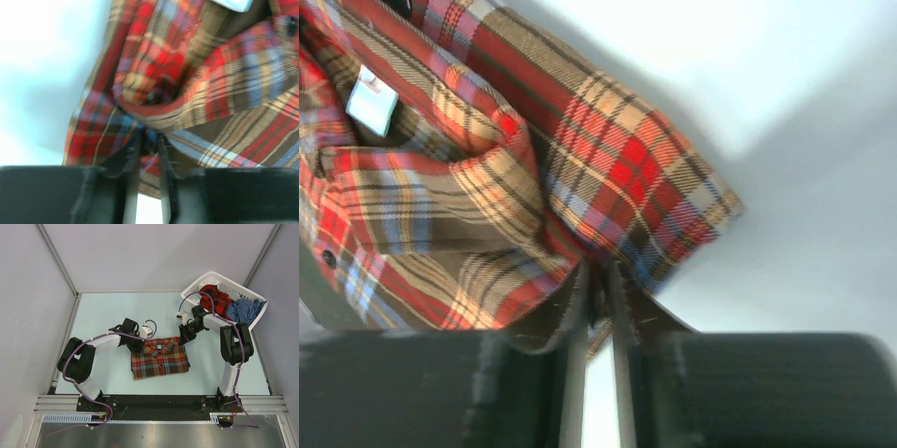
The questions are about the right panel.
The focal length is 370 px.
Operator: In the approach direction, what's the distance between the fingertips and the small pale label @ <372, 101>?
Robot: Around 73 millimetres
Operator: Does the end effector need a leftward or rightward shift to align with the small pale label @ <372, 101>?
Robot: Left
